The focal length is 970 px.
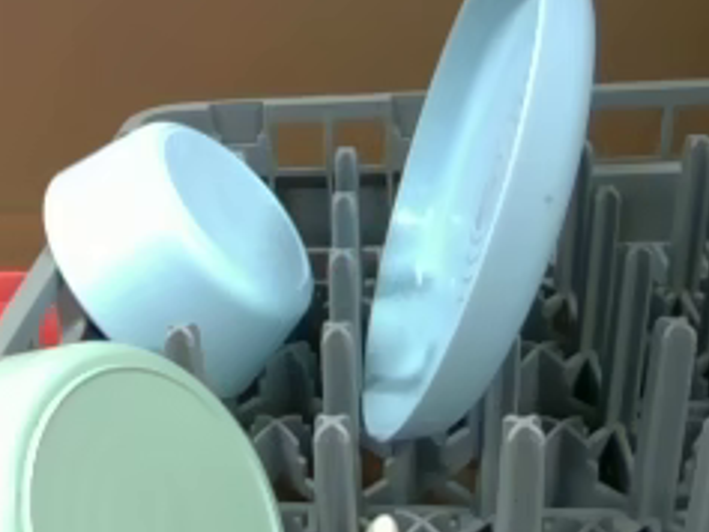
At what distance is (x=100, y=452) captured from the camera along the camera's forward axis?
0.726ft

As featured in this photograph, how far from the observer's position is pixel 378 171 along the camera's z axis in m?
0.517

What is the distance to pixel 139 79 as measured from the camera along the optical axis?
23.78 inches

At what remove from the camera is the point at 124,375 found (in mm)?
239

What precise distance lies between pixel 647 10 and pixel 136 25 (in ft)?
0.995

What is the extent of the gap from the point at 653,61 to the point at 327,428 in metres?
0.408

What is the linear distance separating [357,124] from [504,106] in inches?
4.81

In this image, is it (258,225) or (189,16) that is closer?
(258,225)

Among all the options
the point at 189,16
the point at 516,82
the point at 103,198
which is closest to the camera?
the point at 103,198

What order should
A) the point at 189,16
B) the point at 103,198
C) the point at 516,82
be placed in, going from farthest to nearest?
the point at 189,16
the point at 516,82
the point at 103,198

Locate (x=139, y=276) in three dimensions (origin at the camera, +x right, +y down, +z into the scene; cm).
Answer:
(-7.8, 0.4, 34.3)

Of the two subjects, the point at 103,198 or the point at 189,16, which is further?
the point at 189,16

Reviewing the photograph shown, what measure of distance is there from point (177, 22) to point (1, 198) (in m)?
0.179

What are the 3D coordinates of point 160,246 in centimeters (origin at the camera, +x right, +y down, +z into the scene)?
(-7.0, -0.7, 34.3)

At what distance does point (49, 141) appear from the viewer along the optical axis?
0.624 meters

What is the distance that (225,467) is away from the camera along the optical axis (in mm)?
259

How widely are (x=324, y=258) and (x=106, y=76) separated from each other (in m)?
0.198

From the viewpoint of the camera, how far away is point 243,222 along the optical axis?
38.2 cm

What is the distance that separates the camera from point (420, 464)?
1.240ft

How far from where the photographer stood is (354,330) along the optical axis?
410 millimetres

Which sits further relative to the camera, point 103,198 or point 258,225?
point 258,225

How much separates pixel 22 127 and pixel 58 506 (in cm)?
46.7

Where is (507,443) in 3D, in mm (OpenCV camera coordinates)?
(41, 49, 279)
